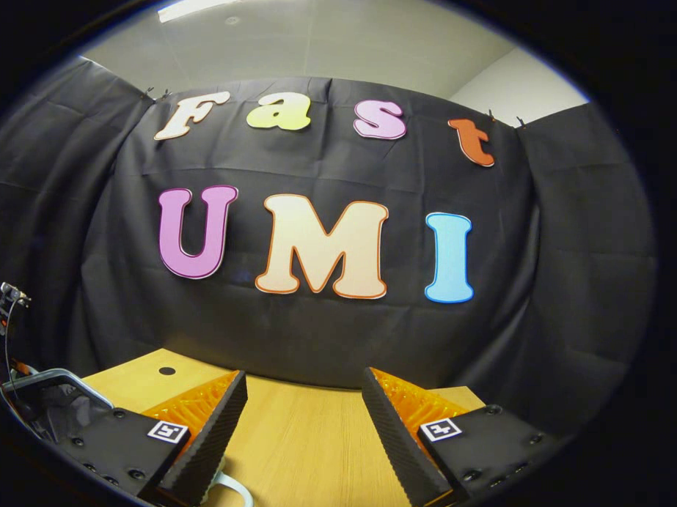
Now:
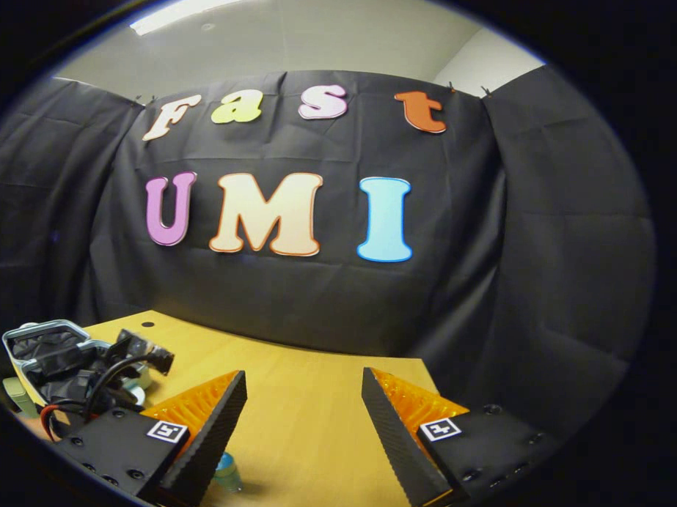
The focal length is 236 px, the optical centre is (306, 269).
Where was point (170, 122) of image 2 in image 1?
[191, 120]
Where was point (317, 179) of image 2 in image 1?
[382, 211]
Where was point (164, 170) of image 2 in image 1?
[186, 179]
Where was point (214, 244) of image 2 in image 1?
[261, 282]
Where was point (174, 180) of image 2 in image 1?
[204, 195]
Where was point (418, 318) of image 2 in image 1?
[467, 353]
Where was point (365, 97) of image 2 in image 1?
[421, 119]
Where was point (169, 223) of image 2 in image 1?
[194, 250]
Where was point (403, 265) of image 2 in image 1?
[464, 305]
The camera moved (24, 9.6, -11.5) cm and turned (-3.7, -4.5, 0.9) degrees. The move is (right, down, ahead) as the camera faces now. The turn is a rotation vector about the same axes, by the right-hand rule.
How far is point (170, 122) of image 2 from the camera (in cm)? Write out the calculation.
Same point in image 1: (191, 120)
Lens distortion: too large to triangulate
Estimated depth ≈ 79.8 cm
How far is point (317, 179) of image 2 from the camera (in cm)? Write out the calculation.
Same point in image 1: (382, 211)
Lens distortion: too large to triangulate
Estimated depth ≈ 74.5 cm
